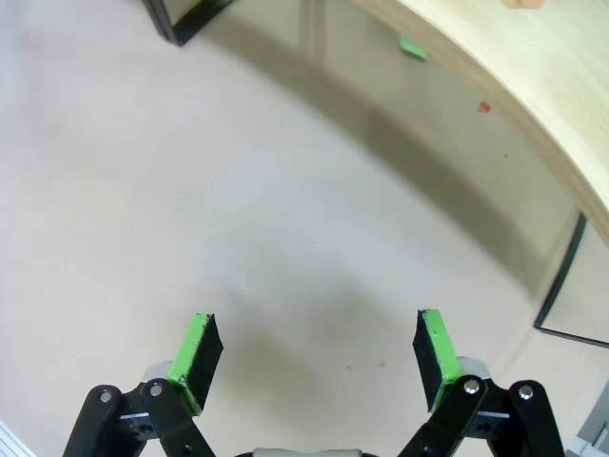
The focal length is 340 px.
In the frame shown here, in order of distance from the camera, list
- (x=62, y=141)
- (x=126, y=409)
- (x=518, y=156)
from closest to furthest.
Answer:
(x=126, y=409) < (x=62, y=141) < (x=518, y=156)

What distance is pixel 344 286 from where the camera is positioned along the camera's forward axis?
9.63 inches

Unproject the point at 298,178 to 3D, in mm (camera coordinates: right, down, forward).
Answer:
(-5, -41, 245)

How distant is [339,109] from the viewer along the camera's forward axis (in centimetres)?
25.1

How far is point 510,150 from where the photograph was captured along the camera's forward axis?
265 mm

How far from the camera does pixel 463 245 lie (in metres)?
0.255

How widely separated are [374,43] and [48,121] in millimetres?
291

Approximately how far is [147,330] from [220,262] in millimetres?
77

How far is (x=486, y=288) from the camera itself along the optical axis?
0.839ft

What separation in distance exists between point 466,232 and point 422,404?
5.67 inches

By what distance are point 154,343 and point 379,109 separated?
247mm

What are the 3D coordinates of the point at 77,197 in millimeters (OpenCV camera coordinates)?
(-179, -29, 228)

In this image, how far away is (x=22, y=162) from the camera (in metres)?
0.223

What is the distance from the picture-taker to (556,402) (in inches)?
10.18

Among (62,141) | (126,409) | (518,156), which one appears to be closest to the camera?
(126,409)

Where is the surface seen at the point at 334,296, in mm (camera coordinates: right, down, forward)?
(21, 44, 244)

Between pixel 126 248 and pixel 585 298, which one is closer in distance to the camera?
pixel 126 248

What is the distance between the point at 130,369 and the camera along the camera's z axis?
22.6cm

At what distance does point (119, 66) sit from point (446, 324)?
34.3 cm

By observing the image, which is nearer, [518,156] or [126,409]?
[126,409]

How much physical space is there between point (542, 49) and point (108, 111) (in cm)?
28.7

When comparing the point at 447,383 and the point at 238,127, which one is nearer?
the point at 447,383

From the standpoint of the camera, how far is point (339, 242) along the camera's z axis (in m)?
0.246
